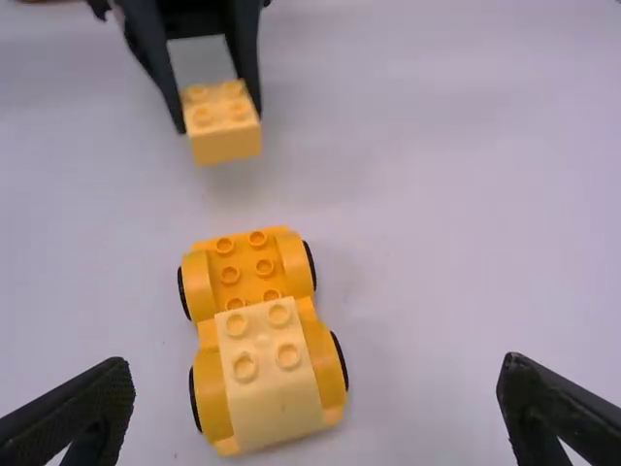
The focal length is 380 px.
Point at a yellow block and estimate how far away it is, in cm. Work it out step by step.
Location: (273, 392)
Opposite edges: (250, 305), (282, 440)
Size in the image = sqrt((282 - 250)^2 + (440 - 305)^2) = 139 px
Actual size: about 5.0 cm
Distance = focal length * actual size / size in the image = 380 * 5.0 / 139 = 13.7 cm
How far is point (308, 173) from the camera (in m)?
0.239
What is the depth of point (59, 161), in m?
0.238
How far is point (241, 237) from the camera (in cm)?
18.6
